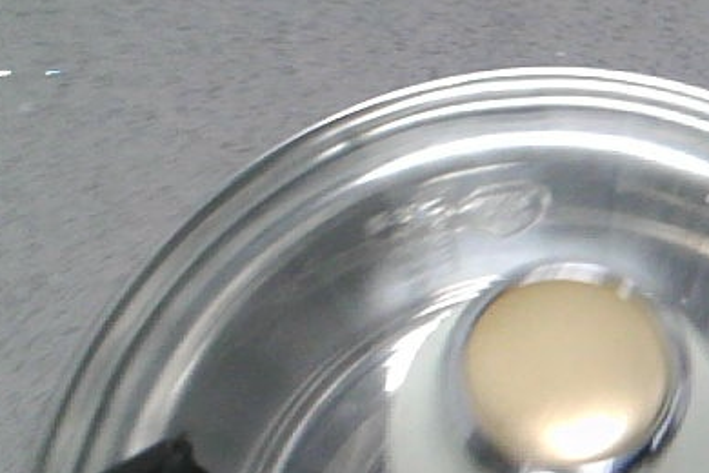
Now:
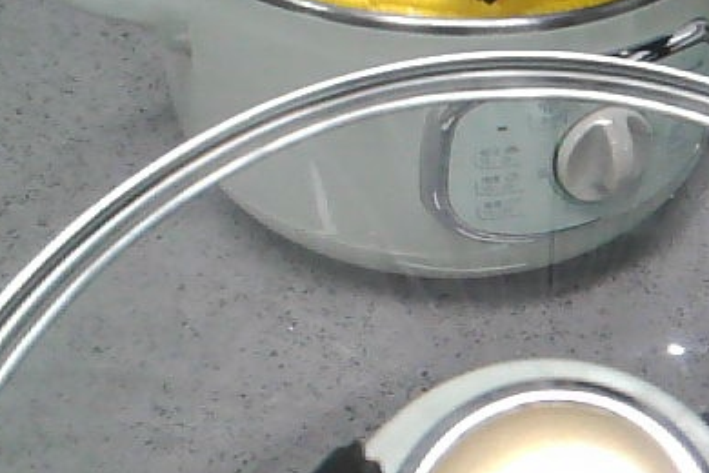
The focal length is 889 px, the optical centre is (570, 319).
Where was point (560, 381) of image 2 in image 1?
moved
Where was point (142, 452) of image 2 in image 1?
out of view
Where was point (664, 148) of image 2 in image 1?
out of view
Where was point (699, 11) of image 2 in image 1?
out of view
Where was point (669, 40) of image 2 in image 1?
out of view
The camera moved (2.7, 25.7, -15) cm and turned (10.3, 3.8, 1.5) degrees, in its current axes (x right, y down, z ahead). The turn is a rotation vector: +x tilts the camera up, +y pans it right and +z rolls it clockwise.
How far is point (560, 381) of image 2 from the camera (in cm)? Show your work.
Same point in image 1: it moved, so can't triangulate
Depth by eye ≈ 11.9 cm
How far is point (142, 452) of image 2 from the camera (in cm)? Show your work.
Same point in image 1: out of view, so can't triangulate
Depth by eye ≈ 32.7 cm
